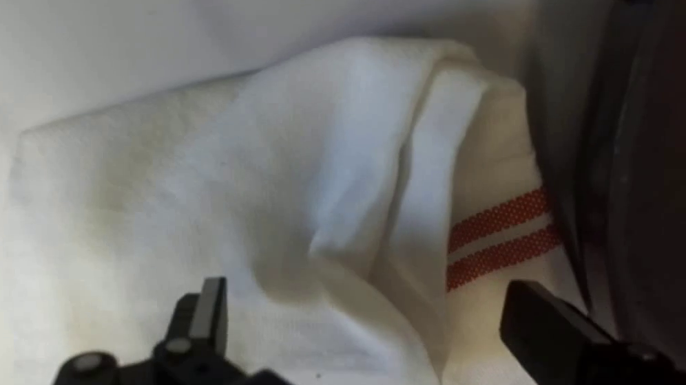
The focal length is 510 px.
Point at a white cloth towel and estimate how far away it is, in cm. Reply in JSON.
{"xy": [290, 177], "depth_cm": 16.4}
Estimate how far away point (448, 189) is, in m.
0.15
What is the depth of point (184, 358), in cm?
11.1
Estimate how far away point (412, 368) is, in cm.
15.6
